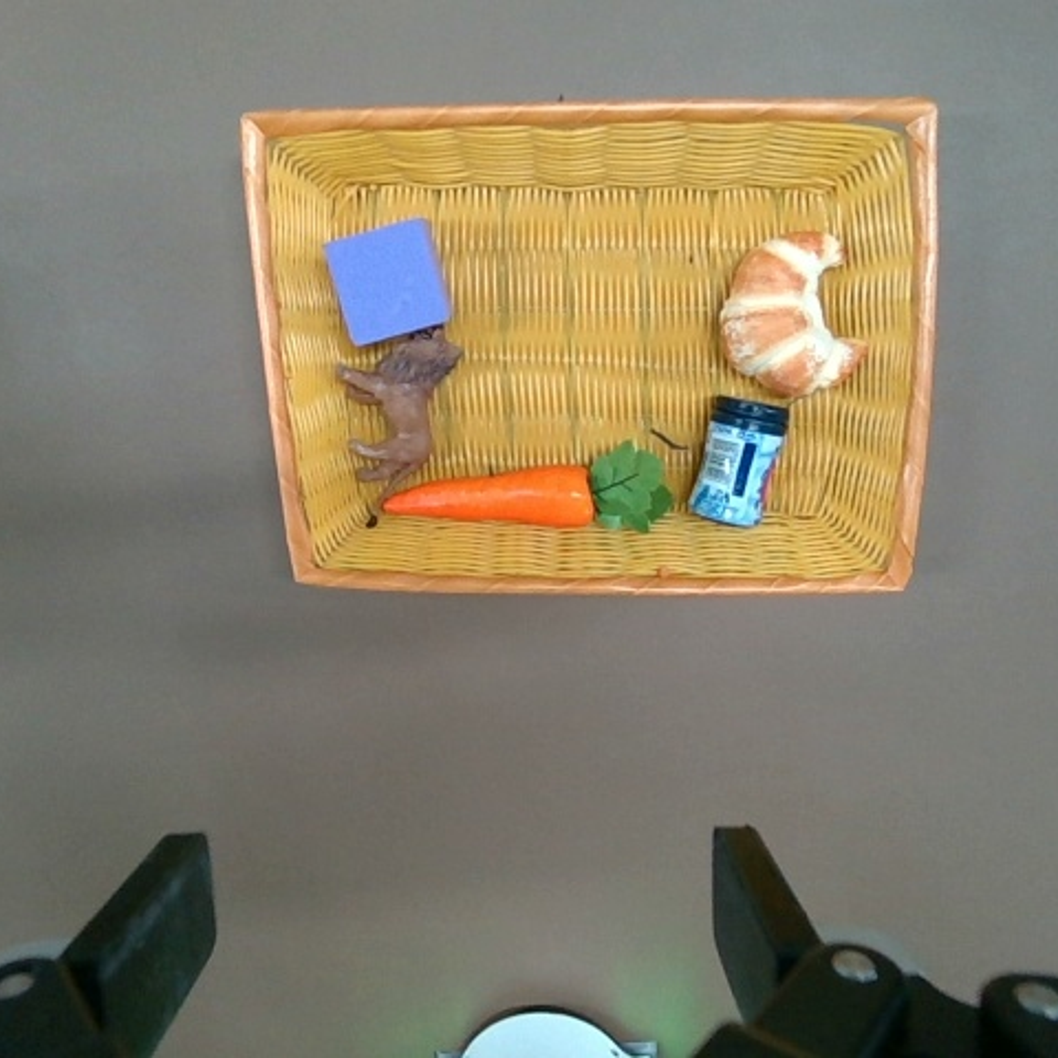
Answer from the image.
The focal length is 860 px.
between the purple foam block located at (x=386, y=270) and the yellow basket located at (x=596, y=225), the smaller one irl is the purple foam block.
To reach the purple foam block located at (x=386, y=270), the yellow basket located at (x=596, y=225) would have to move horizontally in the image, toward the left.
